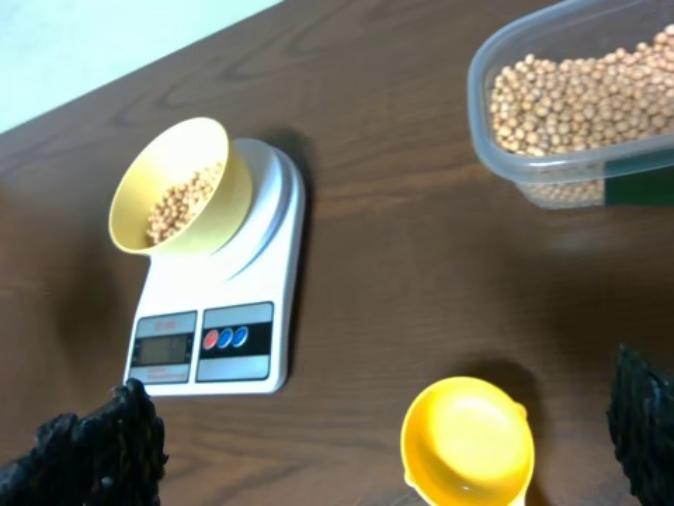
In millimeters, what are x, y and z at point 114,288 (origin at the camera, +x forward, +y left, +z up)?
(471, 222, -36)

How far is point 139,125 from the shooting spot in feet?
1.996

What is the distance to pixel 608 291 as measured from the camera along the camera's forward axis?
0.243 meters

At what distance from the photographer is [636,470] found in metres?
0.081

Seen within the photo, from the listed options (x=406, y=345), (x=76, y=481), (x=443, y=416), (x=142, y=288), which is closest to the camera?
(x=76, y=481)

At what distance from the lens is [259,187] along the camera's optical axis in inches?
14.53

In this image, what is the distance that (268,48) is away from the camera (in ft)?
1.773

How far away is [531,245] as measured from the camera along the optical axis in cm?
27.8

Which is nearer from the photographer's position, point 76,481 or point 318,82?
point 76,481

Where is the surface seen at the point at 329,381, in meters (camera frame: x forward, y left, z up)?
(0.305, 0.005, -0.086)

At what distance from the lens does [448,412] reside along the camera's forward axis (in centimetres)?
23.7

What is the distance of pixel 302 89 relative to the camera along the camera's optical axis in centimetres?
47.2

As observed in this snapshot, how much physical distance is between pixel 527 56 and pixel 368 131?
0.505 feet

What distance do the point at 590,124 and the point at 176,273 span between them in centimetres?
32.5

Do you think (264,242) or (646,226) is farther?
(264,242)

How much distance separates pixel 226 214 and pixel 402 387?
0.173 metres

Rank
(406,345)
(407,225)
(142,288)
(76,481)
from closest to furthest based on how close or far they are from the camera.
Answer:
(76,481)
(406,345)
(407,225)
(142,288)

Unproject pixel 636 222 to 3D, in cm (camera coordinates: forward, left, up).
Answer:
(25.2, -17.5, 1.8)

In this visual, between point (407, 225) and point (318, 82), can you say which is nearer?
point (407, 225)

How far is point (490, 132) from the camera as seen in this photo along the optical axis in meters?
0.250

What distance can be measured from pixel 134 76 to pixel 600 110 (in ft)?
2.158

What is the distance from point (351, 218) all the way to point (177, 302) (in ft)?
0.519

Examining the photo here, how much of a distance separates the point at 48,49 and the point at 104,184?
26.6 centimetres
